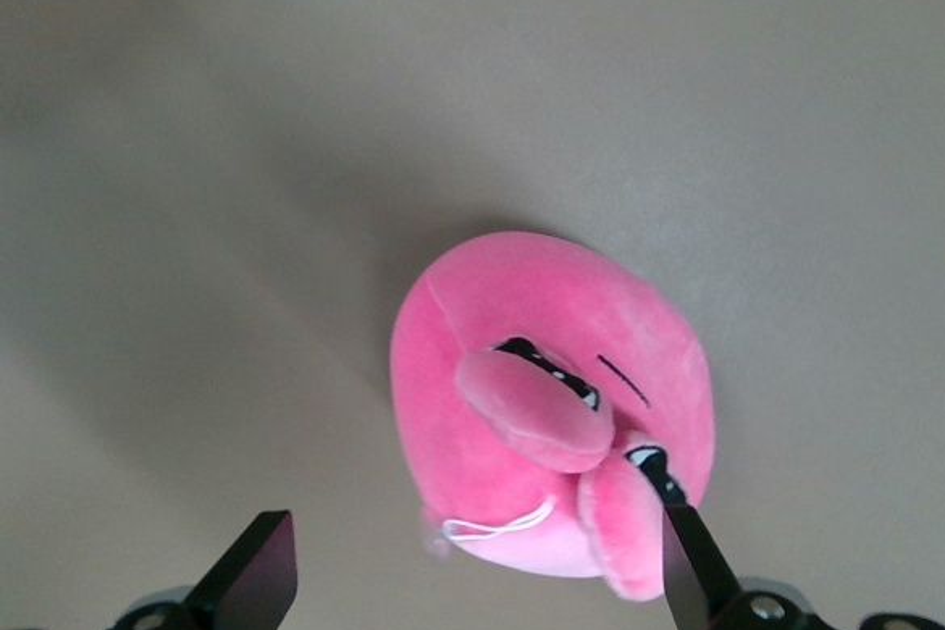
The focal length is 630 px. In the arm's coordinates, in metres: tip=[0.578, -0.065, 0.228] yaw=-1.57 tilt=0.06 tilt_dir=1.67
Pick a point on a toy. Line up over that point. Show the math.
Toy: at (546, 370)
Spot straight below the gripper: (497, 446)
Error right in the image ≈ 0.017 m
Error up in the image ≈ 0.022 m
Image right, in the arm's axes = (cos(yaw), sin(yaw)) = (cos(-1.57), sin(-1.57)) = (0.001, -1.000)
Image up, in the arm's axes = (-sin(yaw), cos(yaw)) = (1.000, 0.001)
Move = error right · image right + error up · image up = 0.017 · (0.001, -1.000) + 0.022 · (1.000, 0.001) = (0.022, -0.017) m
Target = tip + move = (0.578, -0.065) + (0.022, -0.017) = (0.600, -0.082) m
Length of the move = √(0.022² + (-0.017)²) = 0.028 m
Already lined up (within 0.02 m)? 0.028 ≥ 0.02, so no
